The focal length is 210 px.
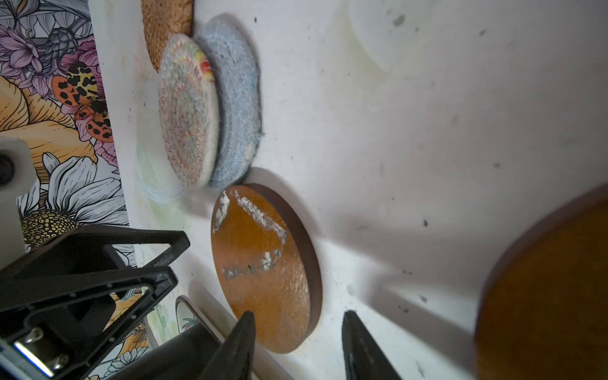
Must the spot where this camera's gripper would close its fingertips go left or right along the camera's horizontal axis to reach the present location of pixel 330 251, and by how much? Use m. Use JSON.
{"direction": "right", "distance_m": 0.018}

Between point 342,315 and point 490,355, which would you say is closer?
point 490,355

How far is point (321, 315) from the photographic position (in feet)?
0.405

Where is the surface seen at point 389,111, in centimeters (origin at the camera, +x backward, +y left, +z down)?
(-8.0, -3.4, -3.1)

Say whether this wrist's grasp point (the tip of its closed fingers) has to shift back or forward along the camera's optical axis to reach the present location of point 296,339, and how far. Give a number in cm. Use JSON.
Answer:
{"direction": "forward", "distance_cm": 3.0}

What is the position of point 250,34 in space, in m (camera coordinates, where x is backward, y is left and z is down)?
(-0.123, 0.027, -0.090)

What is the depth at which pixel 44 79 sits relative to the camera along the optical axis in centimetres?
42.5

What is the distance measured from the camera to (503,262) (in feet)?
0.210

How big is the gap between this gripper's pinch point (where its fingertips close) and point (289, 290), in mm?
28

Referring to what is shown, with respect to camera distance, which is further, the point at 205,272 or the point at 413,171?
the point at 205,272

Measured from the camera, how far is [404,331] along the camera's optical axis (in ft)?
0.296

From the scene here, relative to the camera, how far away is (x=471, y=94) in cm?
6.4

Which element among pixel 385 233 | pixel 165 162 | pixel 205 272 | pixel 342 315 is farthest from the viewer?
pixel 165 162

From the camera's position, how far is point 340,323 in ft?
0.377

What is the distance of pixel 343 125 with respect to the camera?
0.306ft

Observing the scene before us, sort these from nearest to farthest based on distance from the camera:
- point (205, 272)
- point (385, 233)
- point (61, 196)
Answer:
1. point (385, 233)
2. point (205, 272)
3. point (61, 196)

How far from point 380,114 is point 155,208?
0.354m

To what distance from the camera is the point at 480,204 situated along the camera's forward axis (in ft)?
0.218

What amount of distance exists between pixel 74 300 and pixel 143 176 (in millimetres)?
272

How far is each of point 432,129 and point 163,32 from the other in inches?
9.15

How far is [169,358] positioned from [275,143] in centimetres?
22.7

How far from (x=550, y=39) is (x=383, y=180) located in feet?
0.171

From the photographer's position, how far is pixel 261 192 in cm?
12.8

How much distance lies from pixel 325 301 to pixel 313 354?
1.65 inches

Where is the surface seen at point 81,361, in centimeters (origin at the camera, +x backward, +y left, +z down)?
(-12.4, 12.6, 8.7)

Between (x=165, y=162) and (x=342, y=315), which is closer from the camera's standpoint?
(x=342, y=315)

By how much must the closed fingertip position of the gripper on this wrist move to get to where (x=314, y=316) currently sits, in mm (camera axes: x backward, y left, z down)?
(-24, -11, 9)
